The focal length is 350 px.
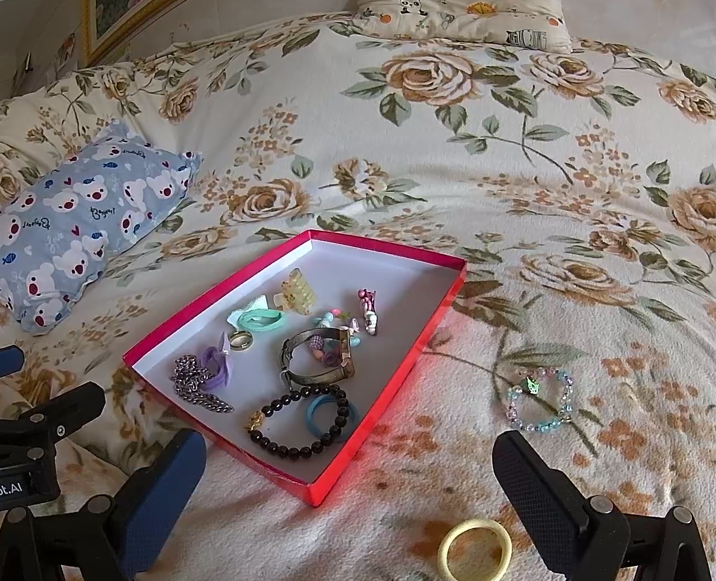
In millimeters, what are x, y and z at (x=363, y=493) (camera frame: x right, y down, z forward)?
(4, 111, 165)

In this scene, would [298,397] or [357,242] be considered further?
[357,242]

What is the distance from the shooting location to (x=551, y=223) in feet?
1.540

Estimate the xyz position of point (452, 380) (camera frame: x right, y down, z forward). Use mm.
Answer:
(70, 65, 241)

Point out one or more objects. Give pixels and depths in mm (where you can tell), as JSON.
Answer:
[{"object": "yellow hair tie", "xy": [475, 554]}, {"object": "chain", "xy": [197, 385]}, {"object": "watch", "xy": [319, 359], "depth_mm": 271}, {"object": "black bead bracelet", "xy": [300, 424]}, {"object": "blue bear-print pillow", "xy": [71, 223], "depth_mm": 460}, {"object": "pastel bead bracelet", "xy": [537, 401]}]

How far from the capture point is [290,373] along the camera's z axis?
24.7cm

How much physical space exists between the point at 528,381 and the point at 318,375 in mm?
159

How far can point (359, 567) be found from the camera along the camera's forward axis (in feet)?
0.409

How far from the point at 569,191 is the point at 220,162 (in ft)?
2.281

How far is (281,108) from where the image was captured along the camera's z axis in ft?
2.009

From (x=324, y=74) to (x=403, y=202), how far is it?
11.97 inches

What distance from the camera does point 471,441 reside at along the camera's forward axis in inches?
7.39

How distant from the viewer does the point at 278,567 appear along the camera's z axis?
0.126m

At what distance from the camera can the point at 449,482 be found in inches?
6.40

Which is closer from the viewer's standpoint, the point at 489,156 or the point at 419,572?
the point at 419,572

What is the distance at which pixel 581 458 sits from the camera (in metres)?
0.160

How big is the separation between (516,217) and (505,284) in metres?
0.203

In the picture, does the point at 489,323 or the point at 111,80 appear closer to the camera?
the point at 489,323
